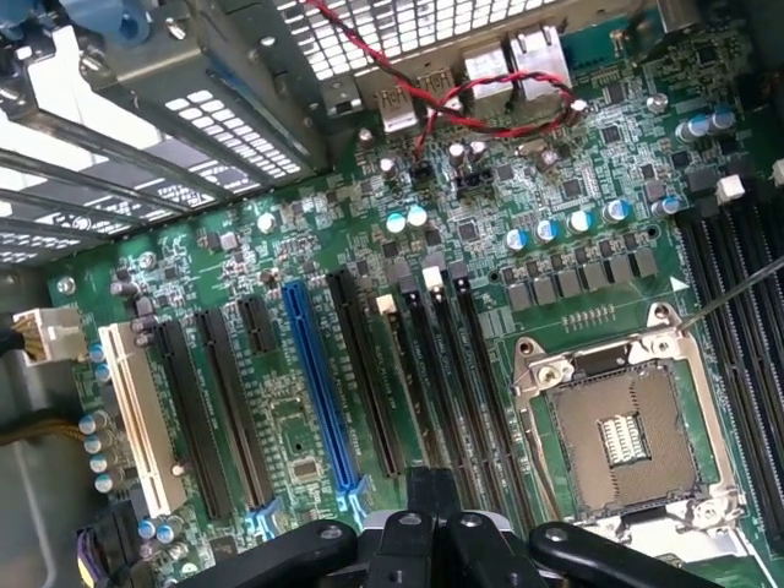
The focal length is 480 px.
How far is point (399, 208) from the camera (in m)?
0.208
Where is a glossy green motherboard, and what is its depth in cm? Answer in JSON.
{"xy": [295, 429], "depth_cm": 21.6}
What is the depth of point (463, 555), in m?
0.087
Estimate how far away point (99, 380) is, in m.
0.215
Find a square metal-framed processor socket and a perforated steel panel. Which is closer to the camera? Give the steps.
Square metal-framed processor socket: at (624, 434), depth ≈ 20.0 cm
Perforated steel panel: at (404, 30), depth ≈ 15.4 cm
Comparison: 15.4 < 20.0
Closer: perforated steel panel
